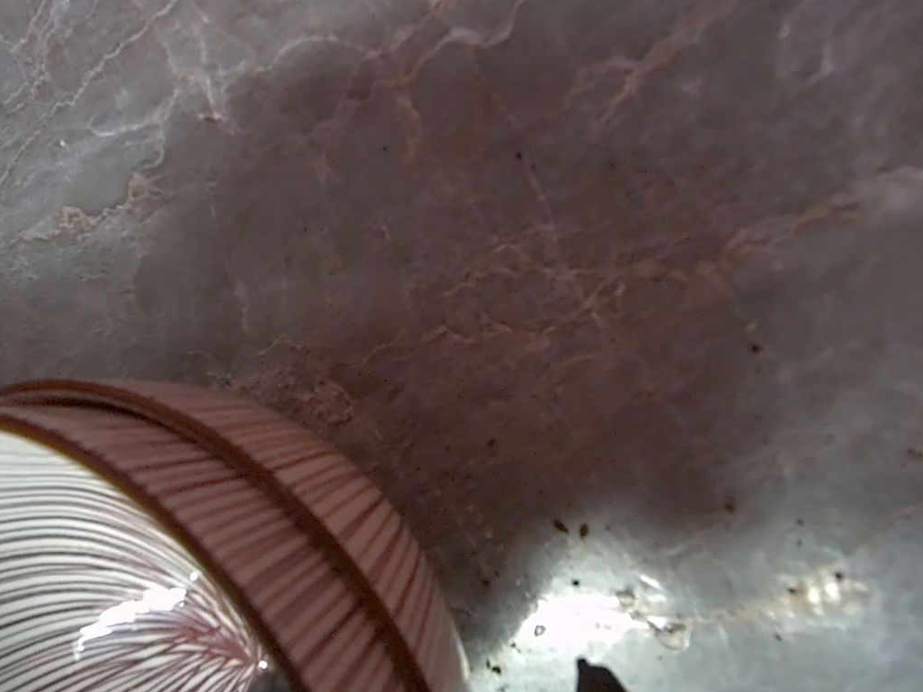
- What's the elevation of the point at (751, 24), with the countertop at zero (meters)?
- 0.00 m
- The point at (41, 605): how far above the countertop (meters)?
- 0.04 m
